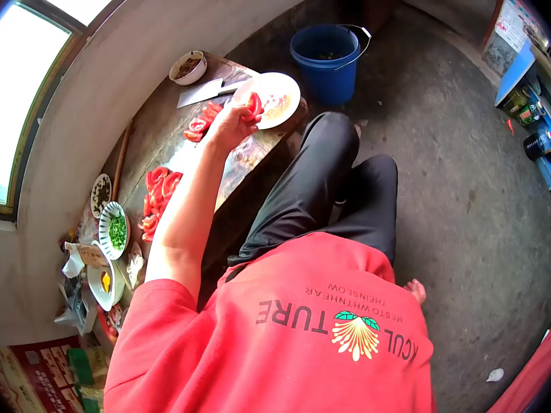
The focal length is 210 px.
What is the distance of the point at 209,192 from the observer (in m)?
0.33

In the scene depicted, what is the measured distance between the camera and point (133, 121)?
68.5 centimetres

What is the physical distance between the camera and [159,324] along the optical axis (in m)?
0.16

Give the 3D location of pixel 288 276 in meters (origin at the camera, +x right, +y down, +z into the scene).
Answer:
(0.014, 0.075, 0.219)

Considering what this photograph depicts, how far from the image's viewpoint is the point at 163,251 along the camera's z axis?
0.874 feet

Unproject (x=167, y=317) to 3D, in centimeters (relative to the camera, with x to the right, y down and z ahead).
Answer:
(-11.1, 11.5, 17.7)

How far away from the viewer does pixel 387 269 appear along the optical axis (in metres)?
0.37

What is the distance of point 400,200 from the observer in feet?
3.03

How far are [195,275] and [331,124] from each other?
344 millimetres

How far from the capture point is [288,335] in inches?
6.49

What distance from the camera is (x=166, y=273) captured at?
23.6 cm

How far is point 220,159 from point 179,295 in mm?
232

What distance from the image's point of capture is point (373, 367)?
140mm

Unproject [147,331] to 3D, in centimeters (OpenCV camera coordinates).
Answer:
(-12.3, 12.1, 15.1)

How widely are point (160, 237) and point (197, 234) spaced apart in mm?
57

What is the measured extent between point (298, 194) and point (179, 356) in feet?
1.03

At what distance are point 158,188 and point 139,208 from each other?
14.5 cm

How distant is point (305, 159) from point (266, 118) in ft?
0.60

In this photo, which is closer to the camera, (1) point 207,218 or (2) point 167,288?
(2) point 167,288

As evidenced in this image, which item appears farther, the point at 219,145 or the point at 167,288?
the point at 219,145
